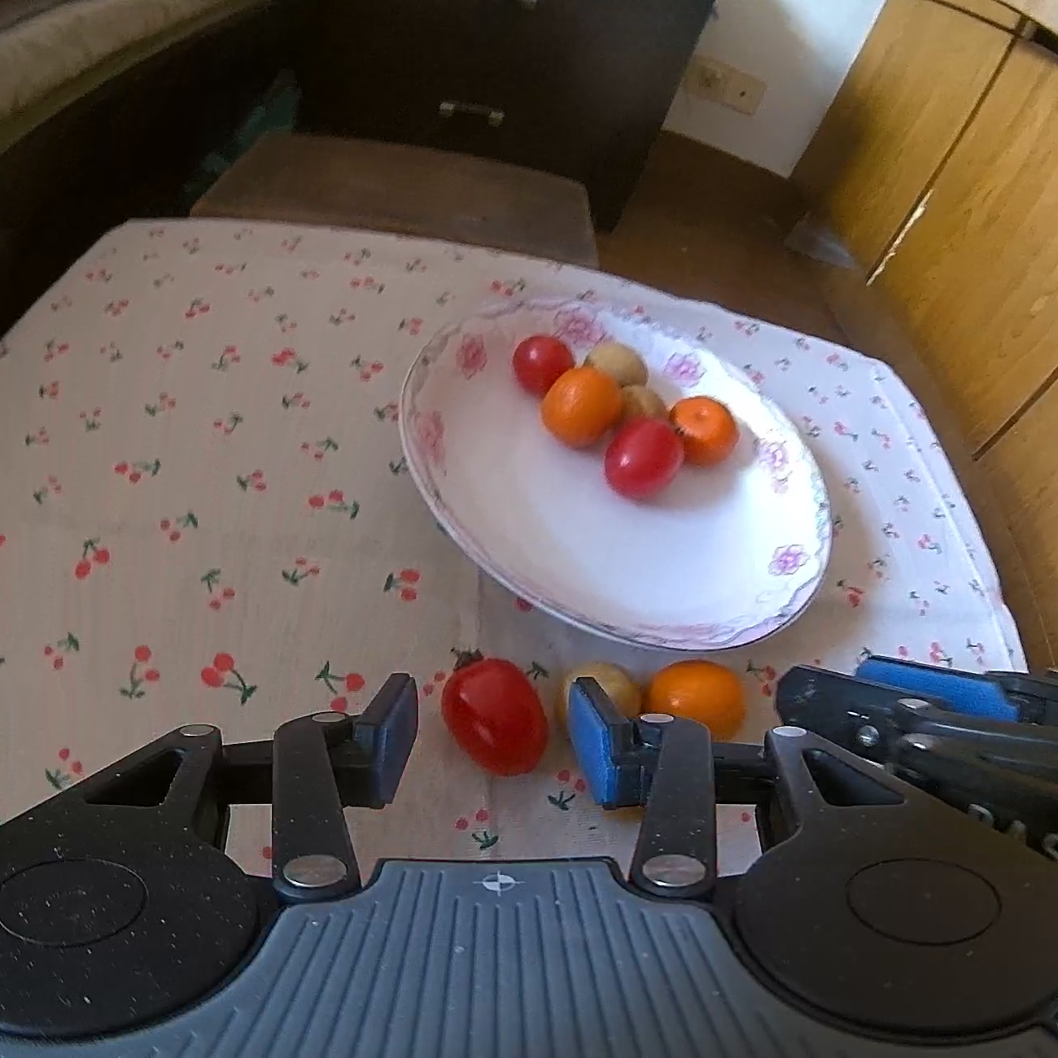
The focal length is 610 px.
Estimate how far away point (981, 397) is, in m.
0.642
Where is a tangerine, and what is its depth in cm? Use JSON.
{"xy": [700, 697], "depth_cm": 18.3}
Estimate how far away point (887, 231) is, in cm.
81.3
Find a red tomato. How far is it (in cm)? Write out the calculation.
Pixel: (494, 717)
Endpoints: (464, 666), (530, 771)
Span in the image = √((530 - 464)² + (771 - 666)²) = 124 px
True span ≈ 3.8 cm
Distance from the camera = focal length · true span / span in the image = 610 · 3.8 / 124 = 18.7 cm
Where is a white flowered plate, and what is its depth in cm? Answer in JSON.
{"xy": [582, 562], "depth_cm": 23.0}
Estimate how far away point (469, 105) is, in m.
0.711
